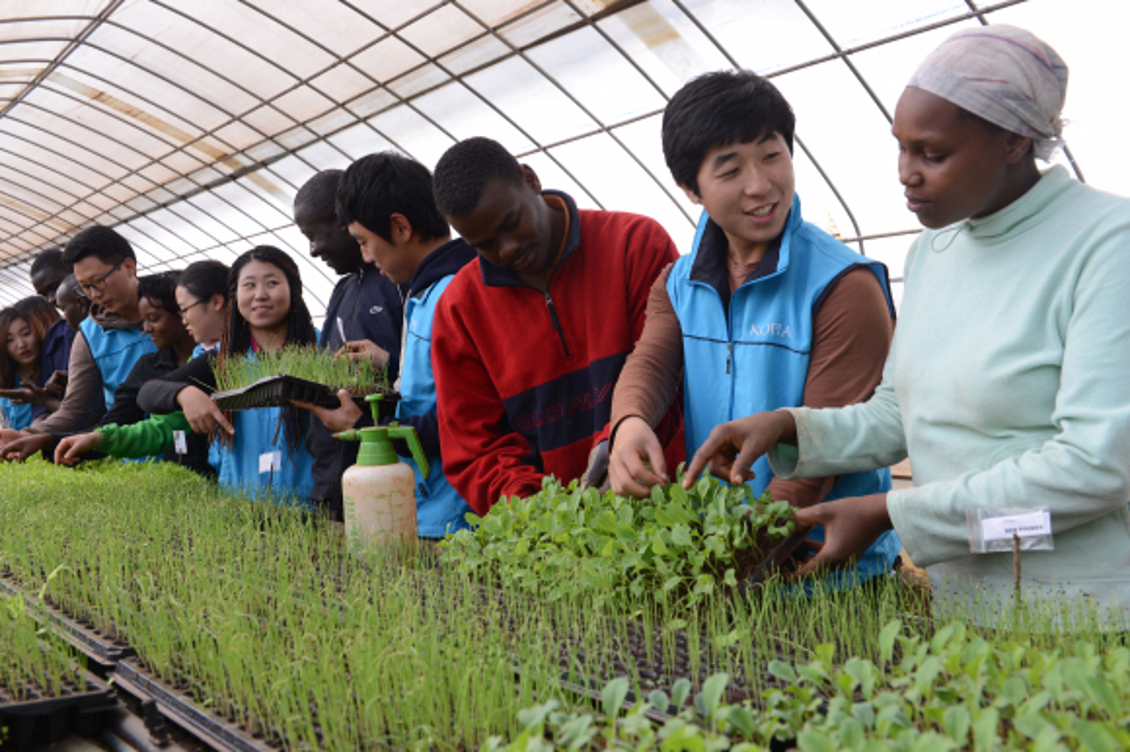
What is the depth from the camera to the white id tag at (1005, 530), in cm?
120.7
